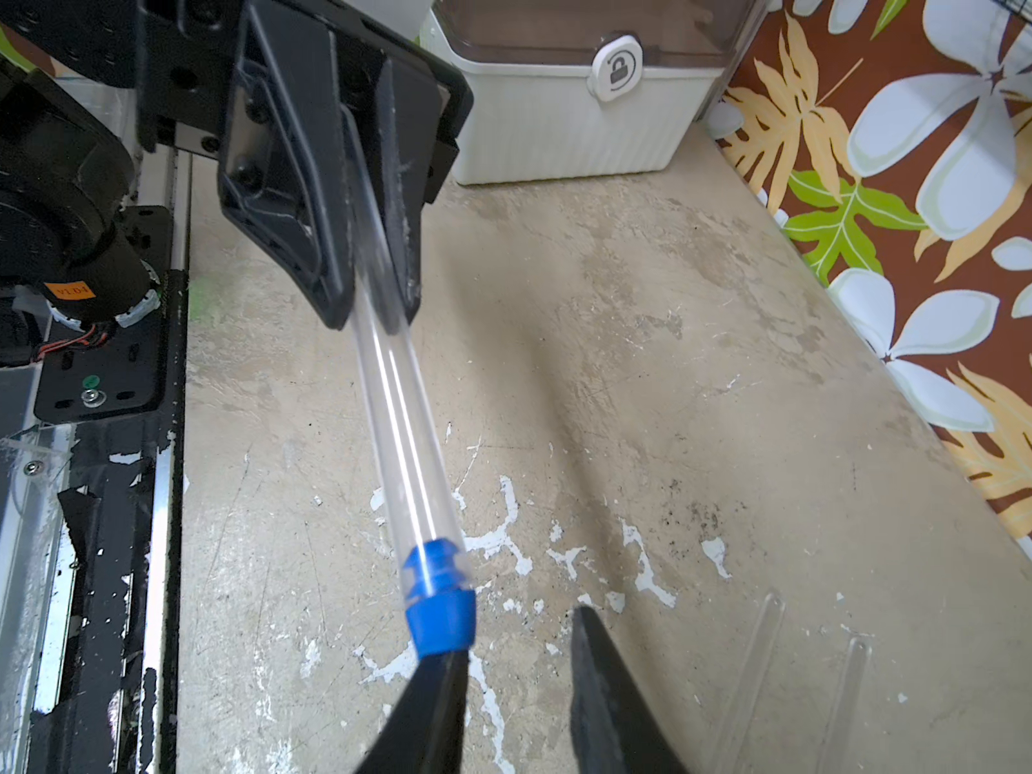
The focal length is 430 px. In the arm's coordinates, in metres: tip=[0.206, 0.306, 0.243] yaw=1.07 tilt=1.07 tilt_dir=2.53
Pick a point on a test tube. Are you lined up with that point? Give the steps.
Test tube: pixel (421, 514)
Where the gripper would land if lowered vertically: (445, 678)
Gap right in the picture ≈ -0.024 m
Gap up in the picture ≈ 0.017 m
Picture right, in the arm's axes = (cos(yaw), sin(yaw)) = (cos(1.07), sin(1.07)) = (0.480, 0.877)
Picture up, in the arm's axes = (-sin(yaw), cos(yaw)) = (-0.877, 0.480)
Move = gap right × picture right + gap up × picture up = -0.024 × (0.480, 0.877) + 0.017 × (-0.877, 0.480) = (-0.026, -0.013) m
New position = tip + move = (0.206, 0.306) + (-0.026, -0.013) = (0.180, 0.293) m
Length of the move = √((-0.026)² + (-0.013)²) = 0.029 m
Lined up (within 0.02 m)? 0.029 ≥ 0.02, so no
